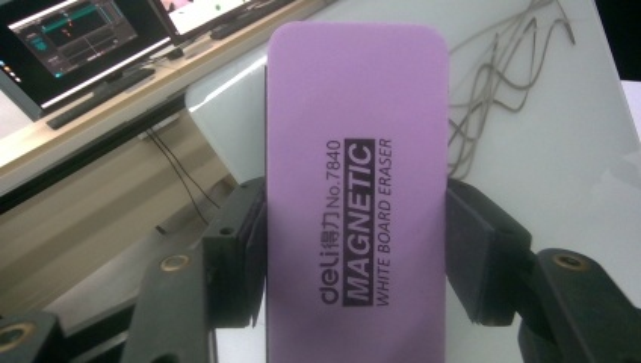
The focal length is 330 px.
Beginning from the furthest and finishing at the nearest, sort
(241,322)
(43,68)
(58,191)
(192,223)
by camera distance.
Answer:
(192,223), (43,68), (58,191), (241,322)

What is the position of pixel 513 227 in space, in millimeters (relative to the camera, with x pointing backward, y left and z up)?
(-69, -41, -10)

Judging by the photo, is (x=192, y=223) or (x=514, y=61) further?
(x=192, y=223)

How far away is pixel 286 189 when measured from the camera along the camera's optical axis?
0.081m

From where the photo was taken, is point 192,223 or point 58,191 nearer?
point 58,191

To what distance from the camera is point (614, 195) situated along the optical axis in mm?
199

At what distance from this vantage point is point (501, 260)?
0.224ft

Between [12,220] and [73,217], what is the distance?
0.568 feet

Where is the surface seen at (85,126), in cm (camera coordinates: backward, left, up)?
(-118.2, 85.5, 20.2)

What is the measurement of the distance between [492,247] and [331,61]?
2.23 inches

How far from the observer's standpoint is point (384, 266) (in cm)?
8.1

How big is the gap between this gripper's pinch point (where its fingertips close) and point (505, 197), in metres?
0.101

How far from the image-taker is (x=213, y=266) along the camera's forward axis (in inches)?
2.59

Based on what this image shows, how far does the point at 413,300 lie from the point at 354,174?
0.035 meters

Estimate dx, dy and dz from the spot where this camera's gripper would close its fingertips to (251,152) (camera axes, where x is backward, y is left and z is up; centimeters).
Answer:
(0.0, 3.3, 1.8)

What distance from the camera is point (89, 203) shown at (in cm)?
126.4

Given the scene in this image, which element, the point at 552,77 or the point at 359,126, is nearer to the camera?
the point at 359,126

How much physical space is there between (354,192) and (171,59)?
167.7 centimetres

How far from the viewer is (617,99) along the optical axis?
190 mm

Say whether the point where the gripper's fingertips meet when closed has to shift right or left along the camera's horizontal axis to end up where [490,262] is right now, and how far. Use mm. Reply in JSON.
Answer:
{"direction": "right", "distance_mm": 26}

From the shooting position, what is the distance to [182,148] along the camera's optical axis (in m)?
1.347

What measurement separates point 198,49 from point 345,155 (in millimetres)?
1607

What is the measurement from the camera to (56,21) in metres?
1.328

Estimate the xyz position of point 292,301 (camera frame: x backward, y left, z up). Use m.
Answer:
(-0.079, 0.007, -0.029)

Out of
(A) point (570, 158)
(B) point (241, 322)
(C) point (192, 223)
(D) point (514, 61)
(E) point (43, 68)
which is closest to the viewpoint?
(B) point (241, 322)

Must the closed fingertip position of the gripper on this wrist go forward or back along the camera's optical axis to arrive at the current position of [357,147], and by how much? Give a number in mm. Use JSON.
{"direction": "back", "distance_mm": 32}

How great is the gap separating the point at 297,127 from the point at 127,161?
1394 millimetres
